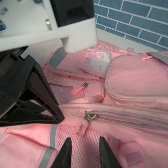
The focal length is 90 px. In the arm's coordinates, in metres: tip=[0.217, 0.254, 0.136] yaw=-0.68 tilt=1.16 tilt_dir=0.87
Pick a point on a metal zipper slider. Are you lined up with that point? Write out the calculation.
Metal zipper slider: at (90, 116)
Where the gripper would land, going straight down: (81, 148)
Error right in the picture ≈ 0.010 m
Error up in the picture ≈ 0.030 m
Picture right, in the arm's axes = (cos(yaw), sin(yaw)) = (cos(-0.68), sin(-0.68)) = (0.778, -0.629)
Picture up, in the arm's axes = (-sin(yaw), cos(yaw)) = (0.629, 0.778)
Move = error right × picture right + error up × picture up = 0.010 × (0.778, -0.629) + 0.030 × (0.629, 0.778) = (0.027, 0.017) m
Goal = tip + move = (0.217, 0.254) + (0.027, 0.017) = (0.244, 0.271) m
Length of the move = √(0.027² + 0.017²) = 0.032 m
Lined up (within 0.02 m)? 0.032 ≥ 0.02, so no
